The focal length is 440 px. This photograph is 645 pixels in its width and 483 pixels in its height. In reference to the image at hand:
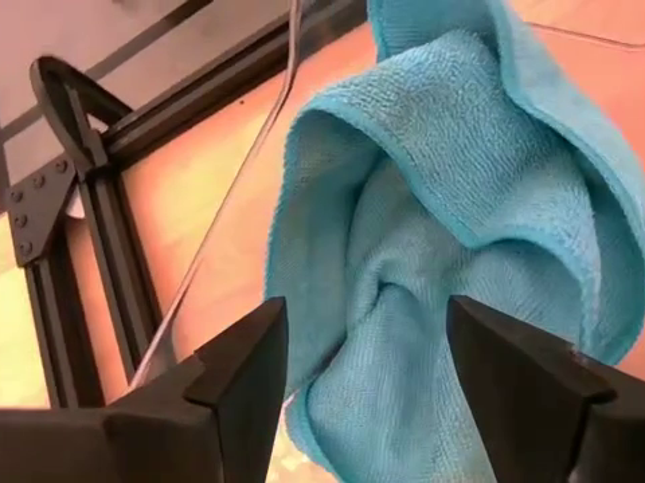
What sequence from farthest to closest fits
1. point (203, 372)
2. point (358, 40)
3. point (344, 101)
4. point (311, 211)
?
point (358, 40) > point (311, 211) > point (344, 101) > point (203, 372)

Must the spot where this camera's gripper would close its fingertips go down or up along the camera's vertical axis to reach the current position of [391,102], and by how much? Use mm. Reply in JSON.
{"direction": "up", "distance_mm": 65}

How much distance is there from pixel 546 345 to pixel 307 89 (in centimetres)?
23.8

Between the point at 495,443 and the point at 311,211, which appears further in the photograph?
the point at 311,211

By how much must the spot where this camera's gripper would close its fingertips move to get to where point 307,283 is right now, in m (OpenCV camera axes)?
(-0.017, -0.004, 0.061)

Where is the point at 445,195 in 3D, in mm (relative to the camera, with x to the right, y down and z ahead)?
(42, -16, 148)

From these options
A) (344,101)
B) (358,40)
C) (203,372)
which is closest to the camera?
(203,372)

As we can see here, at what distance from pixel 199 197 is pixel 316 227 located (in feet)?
0.453

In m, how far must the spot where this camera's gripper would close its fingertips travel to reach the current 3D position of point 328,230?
0.070

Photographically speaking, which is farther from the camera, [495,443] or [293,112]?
[293,112]

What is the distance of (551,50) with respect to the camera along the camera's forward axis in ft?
0.771

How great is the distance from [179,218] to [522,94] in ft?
0.705

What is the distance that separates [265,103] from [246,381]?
0.793ft

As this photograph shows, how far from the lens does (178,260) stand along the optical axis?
0.904ft

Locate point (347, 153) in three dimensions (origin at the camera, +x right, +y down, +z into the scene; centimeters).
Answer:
(0.9, -3.2, 16.1)

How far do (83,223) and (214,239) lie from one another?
107 millimetres

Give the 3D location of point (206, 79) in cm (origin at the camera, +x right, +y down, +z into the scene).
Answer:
(-7.8, -10.9, 29.5)

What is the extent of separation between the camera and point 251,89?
0.292 metres

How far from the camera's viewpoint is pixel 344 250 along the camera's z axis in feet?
0.587

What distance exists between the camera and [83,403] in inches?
10.23

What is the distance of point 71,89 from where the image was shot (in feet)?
1.032

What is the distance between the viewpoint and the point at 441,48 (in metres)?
0.146

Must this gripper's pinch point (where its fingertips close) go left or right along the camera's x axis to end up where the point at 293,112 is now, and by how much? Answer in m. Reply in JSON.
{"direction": "left", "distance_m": 0.029}

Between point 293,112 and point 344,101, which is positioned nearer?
point 344,101

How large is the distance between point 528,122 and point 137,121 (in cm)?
25.6

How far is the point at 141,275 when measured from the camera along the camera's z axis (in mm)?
275

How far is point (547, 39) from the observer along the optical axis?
0.237 metres
